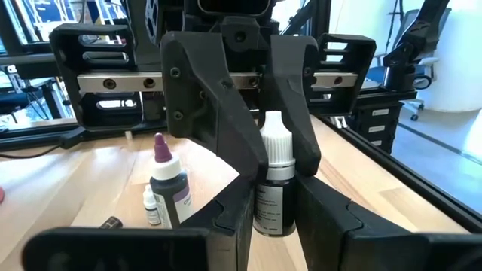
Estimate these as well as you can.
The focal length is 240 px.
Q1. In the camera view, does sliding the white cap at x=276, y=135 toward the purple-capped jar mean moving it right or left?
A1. left

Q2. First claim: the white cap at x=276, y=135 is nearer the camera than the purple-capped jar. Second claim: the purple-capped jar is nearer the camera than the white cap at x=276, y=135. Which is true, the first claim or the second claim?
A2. the first claim

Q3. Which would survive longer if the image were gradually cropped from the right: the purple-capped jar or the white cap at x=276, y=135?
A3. the purple-capped jar

